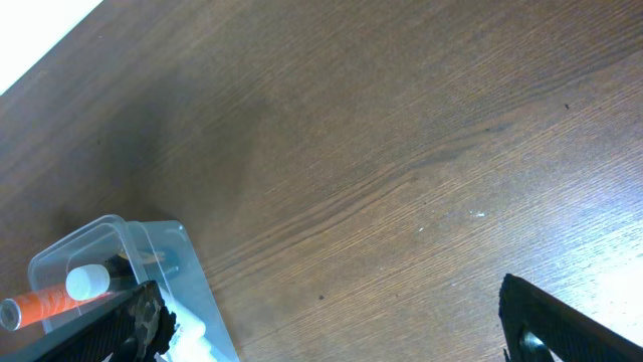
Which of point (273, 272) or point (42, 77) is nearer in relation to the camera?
point (273, 272)

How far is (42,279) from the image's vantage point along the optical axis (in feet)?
1.083

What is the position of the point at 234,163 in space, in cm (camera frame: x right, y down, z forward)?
(-9.9, -1.9, 38.2)

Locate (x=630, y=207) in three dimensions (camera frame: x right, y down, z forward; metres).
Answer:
(0.269, 0.024, 0.279)

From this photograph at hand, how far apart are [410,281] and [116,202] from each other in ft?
1.250

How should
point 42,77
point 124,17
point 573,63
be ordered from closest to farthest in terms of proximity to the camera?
point 573,63 → point 124,17 → point 42,77

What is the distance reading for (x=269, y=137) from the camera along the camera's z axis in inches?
14.58

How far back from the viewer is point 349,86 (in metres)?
0.347

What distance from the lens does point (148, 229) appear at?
1.097 ft

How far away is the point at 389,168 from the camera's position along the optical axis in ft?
1.096

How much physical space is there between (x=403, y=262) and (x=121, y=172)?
1.219 ft

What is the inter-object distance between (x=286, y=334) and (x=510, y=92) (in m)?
0.338

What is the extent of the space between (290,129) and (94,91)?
0.964ft

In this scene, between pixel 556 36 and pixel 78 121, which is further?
pixel 78 121

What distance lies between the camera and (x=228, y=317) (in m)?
0.380

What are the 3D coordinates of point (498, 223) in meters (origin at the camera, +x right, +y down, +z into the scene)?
(0.170, 0.041, 0.306)

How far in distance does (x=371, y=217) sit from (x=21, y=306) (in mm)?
325

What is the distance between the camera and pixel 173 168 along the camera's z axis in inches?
15.94

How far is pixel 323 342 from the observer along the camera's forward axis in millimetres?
349

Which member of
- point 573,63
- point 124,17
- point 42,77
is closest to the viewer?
point 573,63

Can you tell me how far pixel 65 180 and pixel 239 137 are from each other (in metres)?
0.277

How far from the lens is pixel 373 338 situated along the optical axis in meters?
0.335

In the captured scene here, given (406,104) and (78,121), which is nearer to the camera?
(406,104)
